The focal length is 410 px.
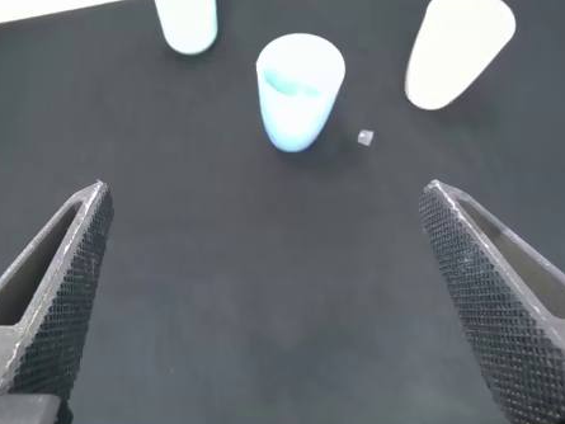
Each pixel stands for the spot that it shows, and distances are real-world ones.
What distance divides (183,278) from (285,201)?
0.131m

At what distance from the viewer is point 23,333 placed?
0.224 feet

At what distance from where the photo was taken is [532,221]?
437mm

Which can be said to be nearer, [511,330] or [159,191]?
[511,330]

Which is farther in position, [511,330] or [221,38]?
[221,38]

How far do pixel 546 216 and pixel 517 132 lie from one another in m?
0.101

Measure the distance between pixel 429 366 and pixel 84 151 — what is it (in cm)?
41.4

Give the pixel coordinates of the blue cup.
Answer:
[300, 92]

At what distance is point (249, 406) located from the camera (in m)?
0.347

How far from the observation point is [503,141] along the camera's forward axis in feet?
1.564

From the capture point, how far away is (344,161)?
455 millimetres

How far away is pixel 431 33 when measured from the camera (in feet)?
1.345

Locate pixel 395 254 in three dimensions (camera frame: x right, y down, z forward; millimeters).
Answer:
(107, 41, 414)

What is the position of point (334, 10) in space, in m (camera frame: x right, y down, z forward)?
(0.066, -0.263, 0.551)

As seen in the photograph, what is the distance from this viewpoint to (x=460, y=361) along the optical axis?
0.375 metres

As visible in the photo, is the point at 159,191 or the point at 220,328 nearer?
the point at 220,328

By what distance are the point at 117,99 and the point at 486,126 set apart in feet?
1.398

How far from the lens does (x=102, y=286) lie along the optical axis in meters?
0.382
